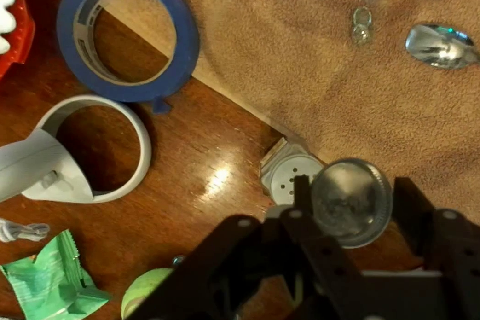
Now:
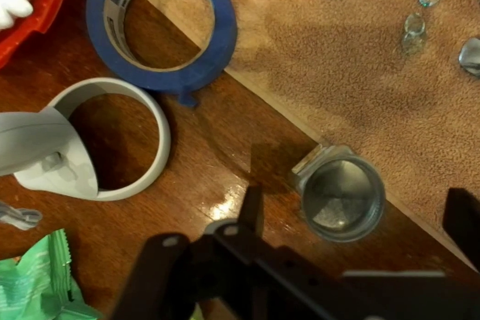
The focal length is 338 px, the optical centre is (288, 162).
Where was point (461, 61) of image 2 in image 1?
[408, 47]
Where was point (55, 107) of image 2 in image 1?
[43, 128]
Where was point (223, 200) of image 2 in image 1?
[204, 191]
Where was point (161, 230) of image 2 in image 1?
[153, 221]
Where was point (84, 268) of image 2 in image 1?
[92, 258]
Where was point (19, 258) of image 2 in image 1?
[35, 257]
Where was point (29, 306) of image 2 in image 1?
[50, 296]
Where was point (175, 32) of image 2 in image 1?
[142, 43]
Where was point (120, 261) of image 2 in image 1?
[121, 250]
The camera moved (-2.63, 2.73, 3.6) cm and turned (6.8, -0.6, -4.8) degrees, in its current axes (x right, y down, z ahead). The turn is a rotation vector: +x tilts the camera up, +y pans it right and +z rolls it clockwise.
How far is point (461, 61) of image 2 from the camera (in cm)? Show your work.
In image 1: (408, 47)
Lens distortion: small
Corrected for the turn = (408, 47) rotated by (-6.8, 0.6, 4.8) degrees = (416, 100)
Shift in x = 416 - 461 = -45 px
Pixels from centre = 416 - 288 = 128 px
Depth = (focal length * move right - pixels from centre * move ahead) / shift = (338 * (-2.63) - 128 * 3.6) / (-45) = (-888.94 - 460.8) / (-45) = -1349.74 / (-45) = 30.0 cm
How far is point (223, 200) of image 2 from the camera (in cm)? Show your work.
In image 1: (204, 191)
Lens distortion: small
Corrected for the turn = (204, 191) rotated by (-6.8, 0.6, 4.8) degrees = (203, 225)
Shift in y = 225 - 200 = 25 px
Pixels from centre = 225 - 162 = 63 px
Depth = (focal length * move down - pixels from centre * move ahead) / shift = (338 * 2.73 - 63 * 3.6) / 25 = (922.74 - 226.8) / 25 = 695.94 / 25 = 27.8 cm
